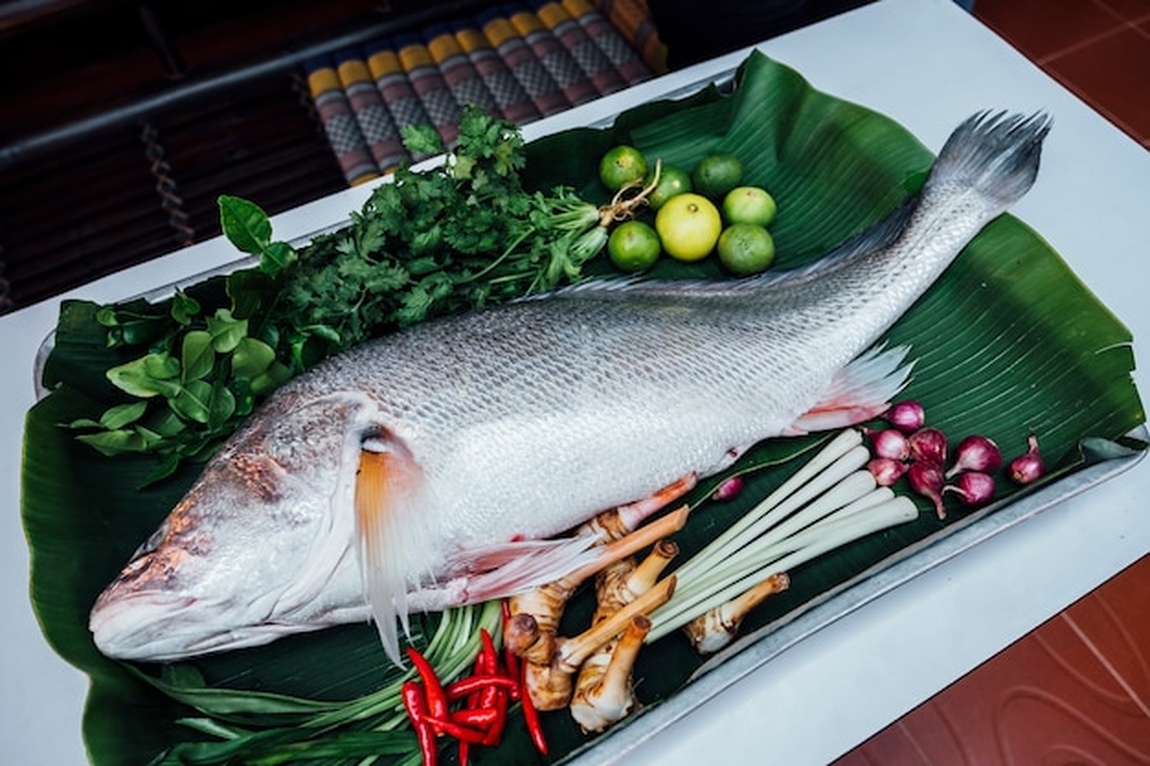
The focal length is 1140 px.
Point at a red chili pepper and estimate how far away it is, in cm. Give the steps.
Position in the image: (531, 717)
Edges: (524, 667), (542, 754)
Size in the image = sqrt((542 - 524)^2 + (754 - 667)^2) = 89 px
True size: about 5.0 cm
Distance = focal length * true size / size in the image = 1140 * 5.0 / 89 = 64.0 cm
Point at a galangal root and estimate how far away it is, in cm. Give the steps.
Position in the image: (553, 597)
Edges: (526, 687), (689, 476)
Size in the image = sqrt((689 - 526)^2 + (687 - 476)^2) = 267 px
True size: about 15.5 cm
Distance = focal length * true size / size in the image = 1140 * 15.5 / 267 = 66.2 cm
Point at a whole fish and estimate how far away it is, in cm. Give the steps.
Position in the image: (531, 430)
Edges: (90, 621), (1031, 180)
Size in the image = sqrt((1031 - 90)^2 + (621 - 180)^2) = 1039 px
True size: about 64.8 cm
Distance = focal length * true size / size in the image = 1140 * 64.8 / 1039 = 71.1 cm
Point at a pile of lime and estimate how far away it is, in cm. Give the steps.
Position in the image: (689, 214)
Edges: (599, 179), (768, 232)
Size in the image = sqrt((768 - 599)^2 + (232 - 179)^2) = 177 px
True size: about 13.1 cm
Distance = focal length * true size / size in the image = 1140 * 13.1 / 177 = 84.4 cm
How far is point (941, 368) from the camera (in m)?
0.786
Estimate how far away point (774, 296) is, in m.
0.787
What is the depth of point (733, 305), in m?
0.783
